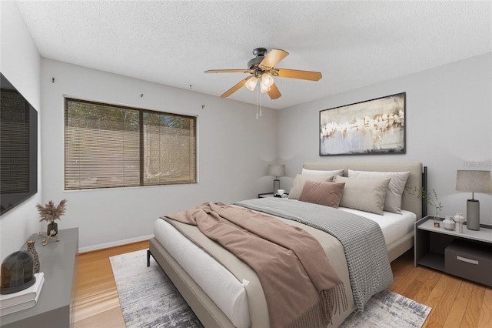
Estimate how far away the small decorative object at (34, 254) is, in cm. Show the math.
Endpoints: (30, 239), (36, 273)
Physical span ≈ 24.1 cm
Apparent span = √((36 − 30)² + (273 − 239)²) = 35 px
Focal length ≈ 220 px
Depth = focal length × physical span / apparent span = 220 × 24.1 / 35 = 151.5 cm
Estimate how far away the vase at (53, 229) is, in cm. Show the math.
Endpoints: (52, 221), (52, 236)
Physical span ≈ 15.2 cm
Apparent span = 236 − 221 = 15 px
Depth = focal length × physical span / apparent span = 220 × 15.2 / 15 = 222.9 cm
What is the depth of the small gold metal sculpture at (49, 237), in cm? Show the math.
Endpoints: (41, 244), (59, 239)
Physical span ≈ 18.2 cm
Apparent span = √((59 − 41)² + (244 − 239)²) = 19 px
Depth = focal length × physical span / apparent span = 220 × 18.2 / 19 = 210.7 cm
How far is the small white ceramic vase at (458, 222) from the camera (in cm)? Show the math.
Endpoints: (458, 213), (458, 233)
Physical span ≈ 21.4 cm
Apparent span = 233 − 213 = 20 px
Depth = focal length × physical span / apparent span = 220 × 21.4 / 20 = 235.4 cm
